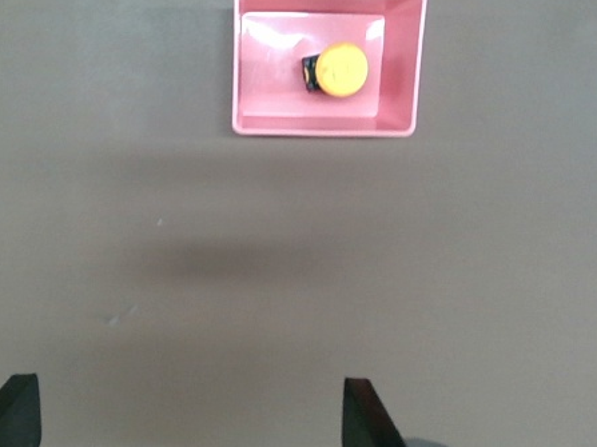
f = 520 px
Q: The yellow cap at pixel (341,64): nearer than 50 cm to the end effector's fingertips?
A: yes
Q: The pink bin at pixel (285,24): nearer than 20 cm to the end effector's fingertips?
A: no
